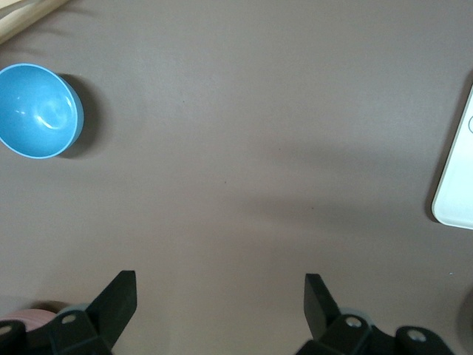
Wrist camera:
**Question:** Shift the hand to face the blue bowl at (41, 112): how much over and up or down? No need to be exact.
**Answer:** Needs 303 mm left and 144 mm up to point at the blue bowl.

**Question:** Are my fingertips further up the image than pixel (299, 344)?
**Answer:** Yes.

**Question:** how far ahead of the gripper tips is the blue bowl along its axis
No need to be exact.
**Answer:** I'd say 300 mm.

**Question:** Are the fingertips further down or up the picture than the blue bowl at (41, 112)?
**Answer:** In the picture, the fingertips appear further down.

